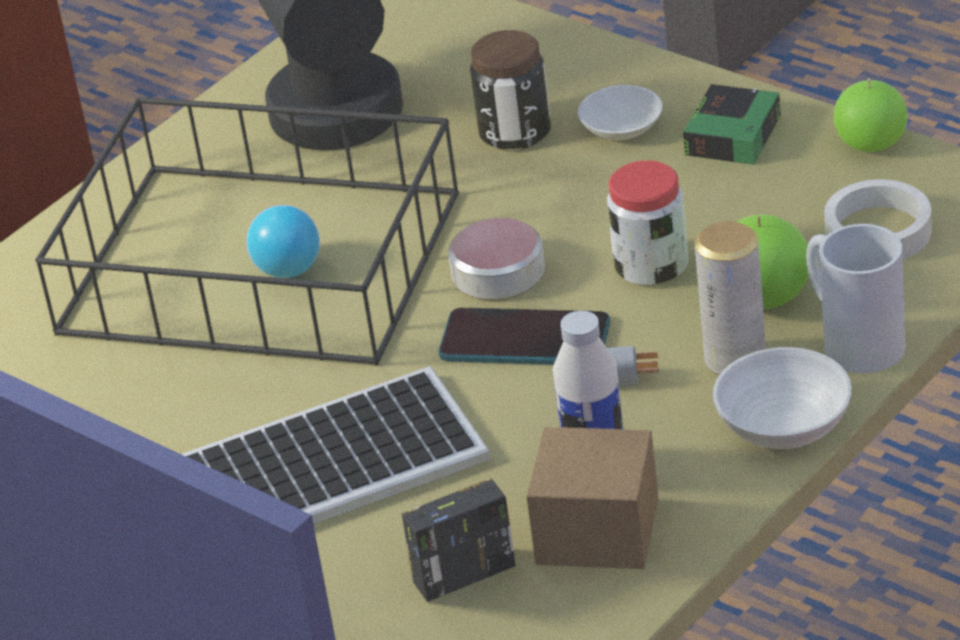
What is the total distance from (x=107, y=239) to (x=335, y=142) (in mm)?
244

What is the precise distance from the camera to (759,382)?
262.5 cm

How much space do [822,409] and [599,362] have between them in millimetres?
221

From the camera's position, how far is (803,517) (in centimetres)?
371.1

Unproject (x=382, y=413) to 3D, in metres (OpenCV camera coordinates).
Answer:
(-0.083, 0.080, 2.647)

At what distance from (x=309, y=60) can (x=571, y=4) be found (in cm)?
177.1

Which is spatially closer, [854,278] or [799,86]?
[854,278]

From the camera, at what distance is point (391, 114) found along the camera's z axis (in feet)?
9.438

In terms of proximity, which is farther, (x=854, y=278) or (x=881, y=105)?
(x=881, y=105)

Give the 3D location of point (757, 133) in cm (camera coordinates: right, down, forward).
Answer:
(25.9, -17.4, 289.3)

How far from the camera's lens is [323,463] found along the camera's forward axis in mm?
2603

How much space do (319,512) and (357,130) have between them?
0.543 meters

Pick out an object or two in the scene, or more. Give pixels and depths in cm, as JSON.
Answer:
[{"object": "charger", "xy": [631, 364], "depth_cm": 264.6}, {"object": "jar", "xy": [510, 90], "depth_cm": 291.3}]

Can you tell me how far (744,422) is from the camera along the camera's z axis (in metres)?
2.601

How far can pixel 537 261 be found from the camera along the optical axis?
2778 mm

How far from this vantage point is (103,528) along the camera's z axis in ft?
6.975

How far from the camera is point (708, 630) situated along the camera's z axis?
3.578 metres

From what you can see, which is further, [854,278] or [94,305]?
[94,305]
